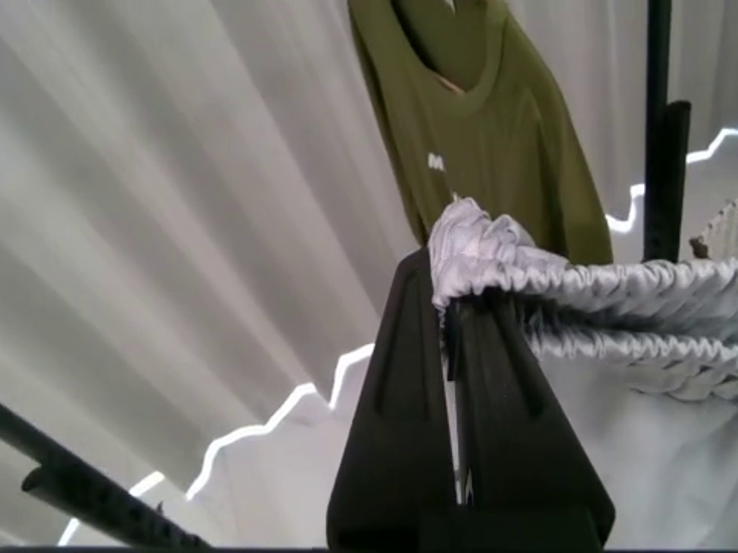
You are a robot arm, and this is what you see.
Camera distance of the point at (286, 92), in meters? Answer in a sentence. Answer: Looking through the camera, the point at (286, 92) is about 0.972 meters away.
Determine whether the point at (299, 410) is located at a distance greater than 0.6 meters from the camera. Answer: yes
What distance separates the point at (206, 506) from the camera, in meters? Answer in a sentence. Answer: Along the camera's viewing axis, the point at (206, 506) is 1.244 meters out.
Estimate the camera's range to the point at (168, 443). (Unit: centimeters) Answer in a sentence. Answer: The point at (168, 443) is at a depth of 127.0 centimeters.
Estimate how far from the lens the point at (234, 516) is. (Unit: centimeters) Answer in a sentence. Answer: In this image, the depth of the point at (234, 516) is roughly 119.6 centimeters.
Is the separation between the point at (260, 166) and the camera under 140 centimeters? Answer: yes
